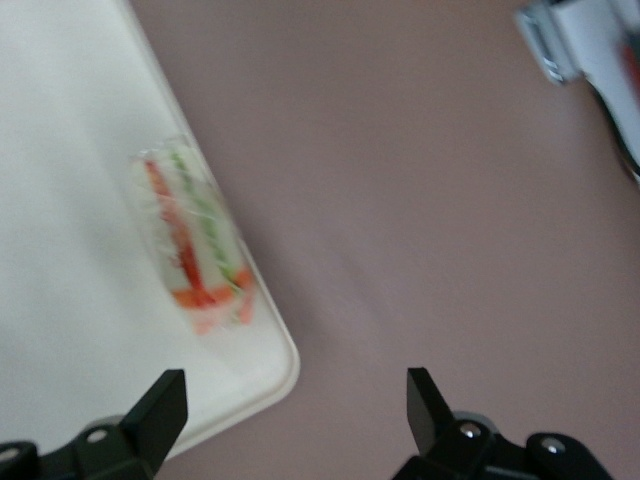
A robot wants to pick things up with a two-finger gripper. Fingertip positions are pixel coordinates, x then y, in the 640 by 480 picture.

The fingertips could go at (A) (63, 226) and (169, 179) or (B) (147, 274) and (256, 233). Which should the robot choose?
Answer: B

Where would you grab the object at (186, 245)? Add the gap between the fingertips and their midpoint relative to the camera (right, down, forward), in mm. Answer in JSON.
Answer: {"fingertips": [[149, 259], [253, 231]], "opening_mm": 75, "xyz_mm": [-88, 4, 278]}

